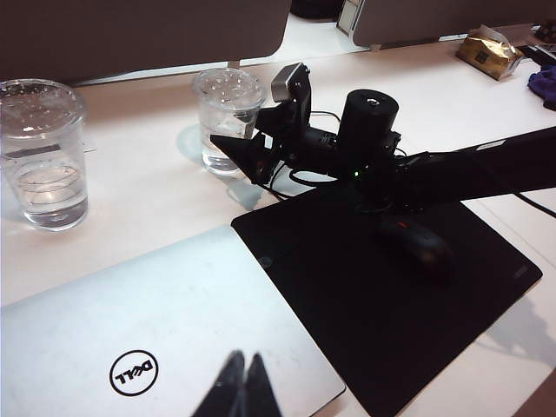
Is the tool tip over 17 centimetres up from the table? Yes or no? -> Yes.
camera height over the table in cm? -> 39.2
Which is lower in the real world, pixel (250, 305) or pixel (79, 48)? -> pixel (250, 305)
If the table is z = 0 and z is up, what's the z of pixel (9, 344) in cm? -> 1.9
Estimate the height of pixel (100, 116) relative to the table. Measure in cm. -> 0.0
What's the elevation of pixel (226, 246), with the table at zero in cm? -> 1.8
